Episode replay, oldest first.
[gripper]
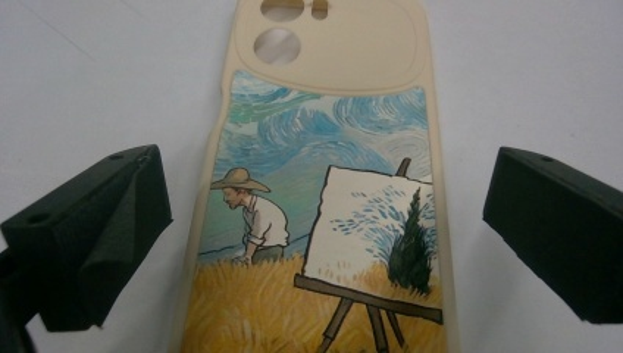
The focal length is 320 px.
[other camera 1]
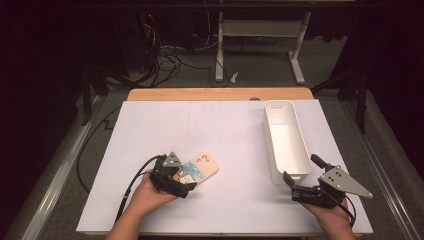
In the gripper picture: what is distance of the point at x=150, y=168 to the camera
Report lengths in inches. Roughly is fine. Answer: 3
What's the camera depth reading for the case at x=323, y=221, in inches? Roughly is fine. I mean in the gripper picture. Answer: 4
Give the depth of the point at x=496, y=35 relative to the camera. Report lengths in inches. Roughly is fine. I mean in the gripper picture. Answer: 6
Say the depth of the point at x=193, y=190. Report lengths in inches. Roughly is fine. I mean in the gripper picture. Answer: 5
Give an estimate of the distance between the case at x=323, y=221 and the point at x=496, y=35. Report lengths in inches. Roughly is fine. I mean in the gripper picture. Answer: 5
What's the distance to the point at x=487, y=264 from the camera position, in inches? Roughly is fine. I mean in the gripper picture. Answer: 4
